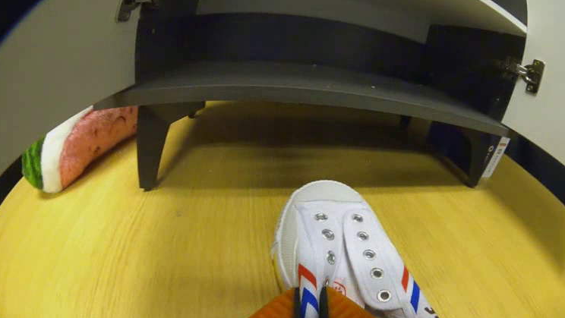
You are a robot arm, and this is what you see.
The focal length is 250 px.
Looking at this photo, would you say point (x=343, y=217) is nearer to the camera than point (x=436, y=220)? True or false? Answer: True.
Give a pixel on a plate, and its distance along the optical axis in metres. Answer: Can't see any plate.
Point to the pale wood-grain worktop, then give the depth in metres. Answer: (x=127, y=262), 0.16 metres
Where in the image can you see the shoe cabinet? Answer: (x=310, y=89)
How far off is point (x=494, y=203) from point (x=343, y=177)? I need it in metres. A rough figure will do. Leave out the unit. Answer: 0.27
